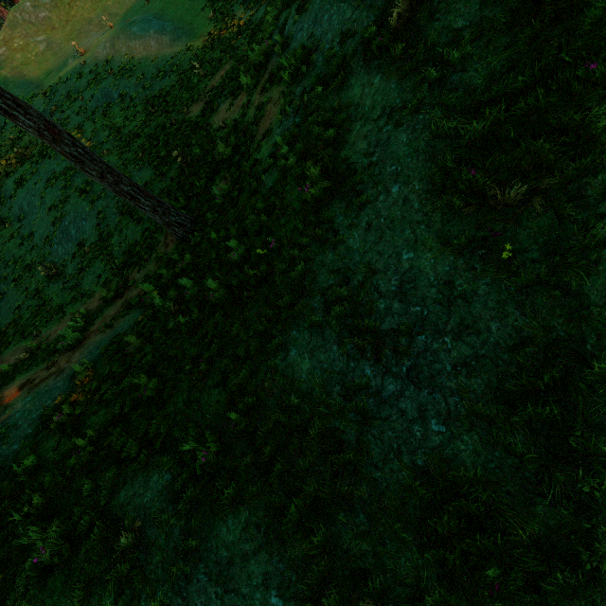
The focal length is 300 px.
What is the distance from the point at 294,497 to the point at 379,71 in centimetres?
591

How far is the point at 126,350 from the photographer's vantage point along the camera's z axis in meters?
6.48

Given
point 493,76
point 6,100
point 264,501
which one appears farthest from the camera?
point 6,100

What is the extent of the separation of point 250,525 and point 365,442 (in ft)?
5.81

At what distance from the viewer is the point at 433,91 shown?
3.71 meters

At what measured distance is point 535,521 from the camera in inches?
101

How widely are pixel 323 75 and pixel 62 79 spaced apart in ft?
80.6

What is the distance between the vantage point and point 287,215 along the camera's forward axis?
18.0ft

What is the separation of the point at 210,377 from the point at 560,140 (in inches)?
208

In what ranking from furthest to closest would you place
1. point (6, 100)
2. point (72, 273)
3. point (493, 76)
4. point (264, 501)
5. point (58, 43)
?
point (58, 43) → point (72, 273) → point (6, 100) → point (264, 501) → point (493, 76)

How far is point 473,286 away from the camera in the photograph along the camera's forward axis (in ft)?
10.1

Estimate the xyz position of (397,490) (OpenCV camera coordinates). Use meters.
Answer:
(0.98, 1.95, 3.16)

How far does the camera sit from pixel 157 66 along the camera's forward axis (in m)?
17.8

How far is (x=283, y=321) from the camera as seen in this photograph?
4691mm

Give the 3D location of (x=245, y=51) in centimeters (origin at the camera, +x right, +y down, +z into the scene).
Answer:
(-257, -1128, 1359)

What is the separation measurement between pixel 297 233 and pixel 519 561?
4.61 meters

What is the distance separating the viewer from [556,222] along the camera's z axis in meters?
2.71

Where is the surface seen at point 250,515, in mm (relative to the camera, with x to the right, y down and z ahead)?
(-651, 2632, 3752)

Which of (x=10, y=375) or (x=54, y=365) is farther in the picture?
(x=10, y=375)

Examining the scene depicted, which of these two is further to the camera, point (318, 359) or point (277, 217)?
point (277, 217)

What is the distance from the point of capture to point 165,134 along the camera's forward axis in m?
14.6

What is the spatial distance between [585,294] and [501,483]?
1.78 m

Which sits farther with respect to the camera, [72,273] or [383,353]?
[72,273]
